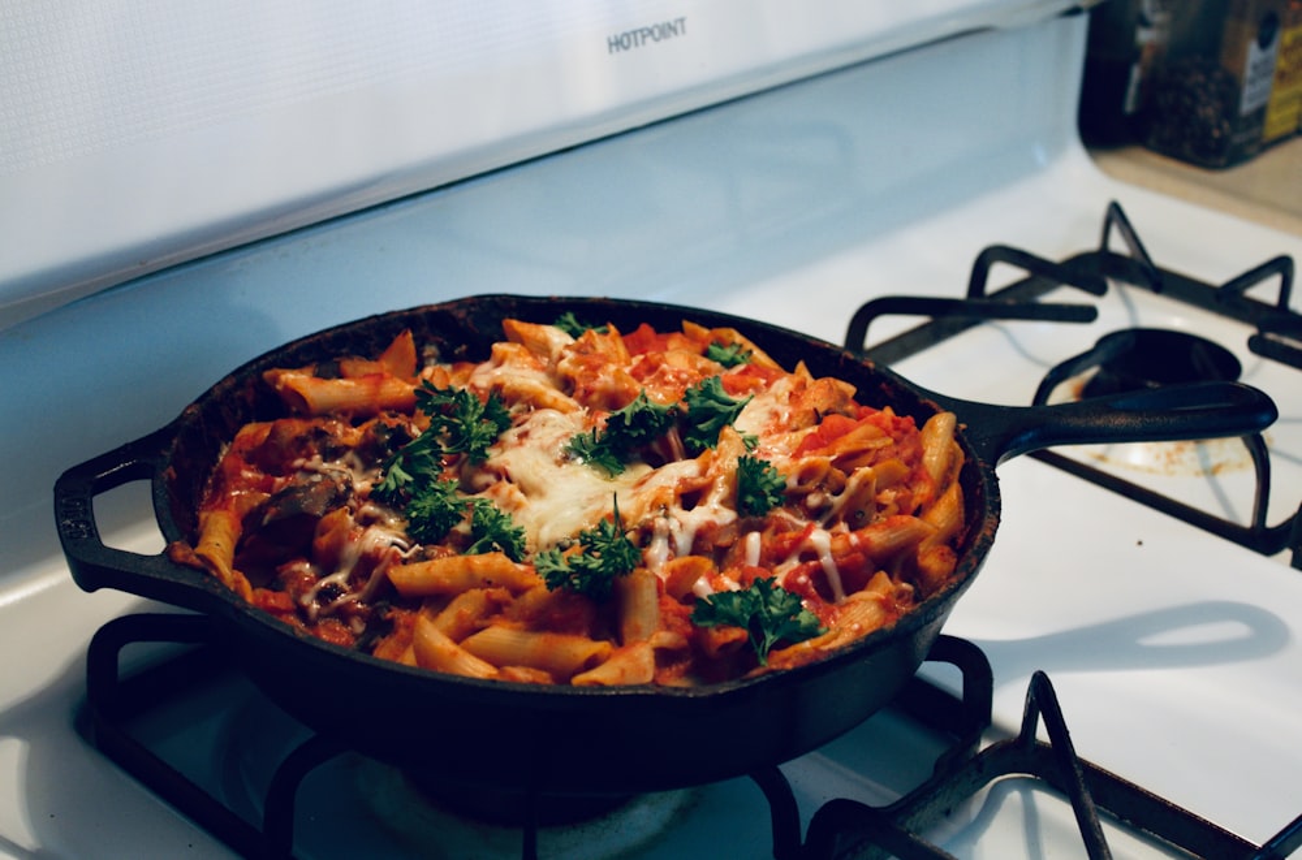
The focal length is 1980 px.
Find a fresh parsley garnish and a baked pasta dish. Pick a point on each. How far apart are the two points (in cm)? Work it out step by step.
Fresh parsley garnish: at (759, 616), depth ≈ 68.5 cm
Baked pasta dish: at (585, 510), depth ≈ 74.6 cm
Difference across the image ≈ 7.1 cm
Depth difference = 74.6 - 68.5 = 6.1 cm
Straight-line distance = √(difference across the image² + depth difference²) = √(7.1² + 6.1²) = 9.4 cm
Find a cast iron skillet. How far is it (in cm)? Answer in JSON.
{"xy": [583, 714], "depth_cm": 64.5}
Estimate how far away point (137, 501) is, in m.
0.85
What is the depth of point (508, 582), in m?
0.71
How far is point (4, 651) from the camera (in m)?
0.80
